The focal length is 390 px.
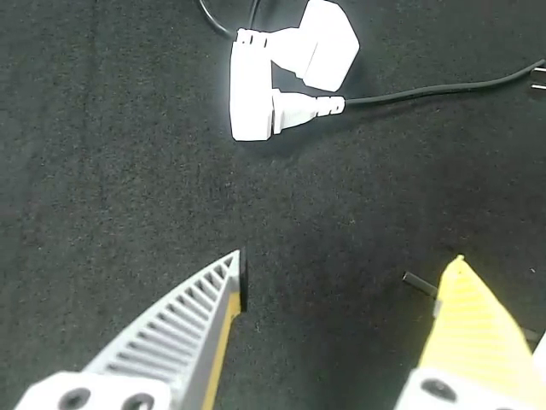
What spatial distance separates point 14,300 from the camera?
18.6cm

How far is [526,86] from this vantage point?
22.4 centimetres

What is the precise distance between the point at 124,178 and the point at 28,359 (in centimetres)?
9.5

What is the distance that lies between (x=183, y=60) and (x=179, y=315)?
0.180 m

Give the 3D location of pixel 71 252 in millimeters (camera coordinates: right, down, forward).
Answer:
(-95, 26, 193)

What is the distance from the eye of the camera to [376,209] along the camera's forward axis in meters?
0.199

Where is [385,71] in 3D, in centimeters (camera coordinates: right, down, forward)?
(7.1, -7.6, 22.9)

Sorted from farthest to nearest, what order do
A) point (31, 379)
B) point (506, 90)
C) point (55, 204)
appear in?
point (506, 90) → point (55, 204) → point (31, 379)

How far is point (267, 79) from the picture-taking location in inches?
7.71

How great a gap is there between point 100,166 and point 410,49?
0.631 ft

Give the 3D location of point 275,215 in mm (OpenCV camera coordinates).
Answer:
(6, 8, 198)

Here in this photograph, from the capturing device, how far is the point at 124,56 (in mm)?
235

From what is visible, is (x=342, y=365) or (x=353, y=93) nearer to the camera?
(x=342, y=365)

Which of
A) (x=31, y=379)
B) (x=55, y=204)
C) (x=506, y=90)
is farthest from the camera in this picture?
(x=506, y=90)

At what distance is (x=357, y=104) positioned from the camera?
0.221m

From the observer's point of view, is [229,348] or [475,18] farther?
[475,18]

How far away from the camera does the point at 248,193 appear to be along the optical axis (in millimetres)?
203

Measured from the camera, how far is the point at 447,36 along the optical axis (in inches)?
9.35

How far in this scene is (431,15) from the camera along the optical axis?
0.243 meters

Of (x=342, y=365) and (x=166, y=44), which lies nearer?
(x=342, y=365)

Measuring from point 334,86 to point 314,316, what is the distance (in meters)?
0.119

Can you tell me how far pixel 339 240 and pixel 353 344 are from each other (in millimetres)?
49

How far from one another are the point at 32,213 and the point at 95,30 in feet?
0.398
